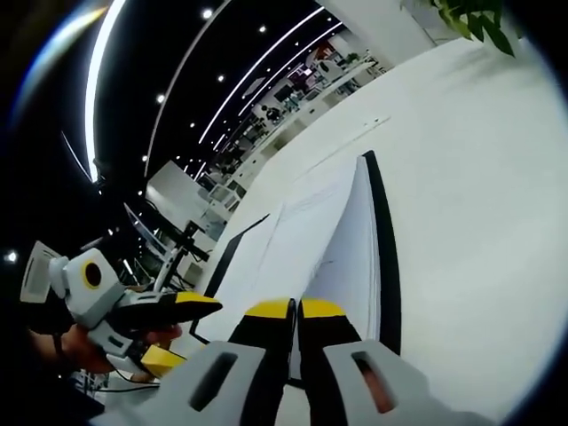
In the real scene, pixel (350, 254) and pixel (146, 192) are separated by 531 cm, point to point.
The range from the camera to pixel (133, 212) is 45 cm.
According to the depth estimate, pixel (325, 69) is 325 cm from the camera.
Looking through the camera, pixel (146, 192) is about 381 cm away.
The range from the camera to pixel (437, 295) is 9 cm.
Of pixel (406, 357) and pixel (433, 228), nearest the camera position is pixel (406, 357).
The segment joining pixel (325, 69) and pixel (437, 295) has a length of 471 cm.
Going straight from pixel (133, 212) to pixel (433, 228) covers 72 cm.
